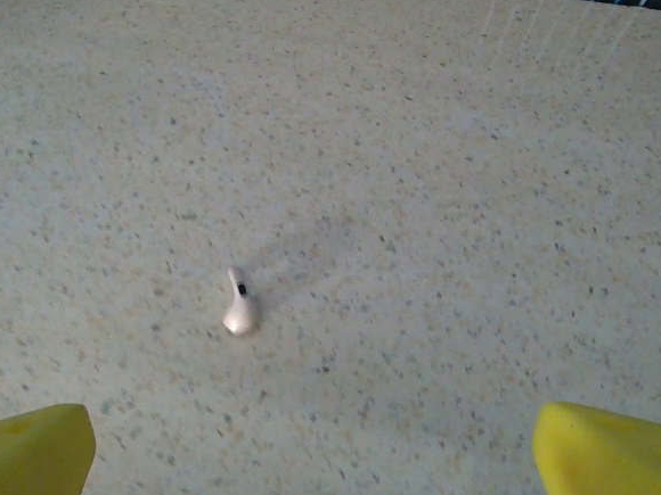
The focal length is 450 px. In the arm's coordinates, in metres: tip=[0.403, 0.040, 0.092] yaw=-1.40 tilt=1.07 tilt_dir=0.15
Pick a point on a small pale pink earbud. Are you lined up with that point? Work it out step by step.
Small pale pink earbud: at (239, 305)
Where the gripper would land if lowered vertically: (301, 487)
Error right in the picture ≈ -0.026 m
Error up in the picture ≈ 0.066 m
Picture right, in the arm's axes = (cos(yaw), sin(yaw)) = (cos(-1.40), sin(-1.40)) = (0.170, -0.985)
Picture up, in the arm's axes = (-sin(yaw), cos(yaw)) = (0.985, 0.170)
Move = error right × picture right + error up × picture up = -0.026 × (0.170, -0.985) + 0.066 × (0.985, 0.170) = (0.061, 0.037) m
New position = tip + move = (0.403, 0.040) + (0.061, 0.037) = (0.464, 0.077) m
Distance to move = √(0.061² + 0.037²) = 0.071 m
Lined up (within 0.02 m)? 0.071 ≥ 0.02, so no
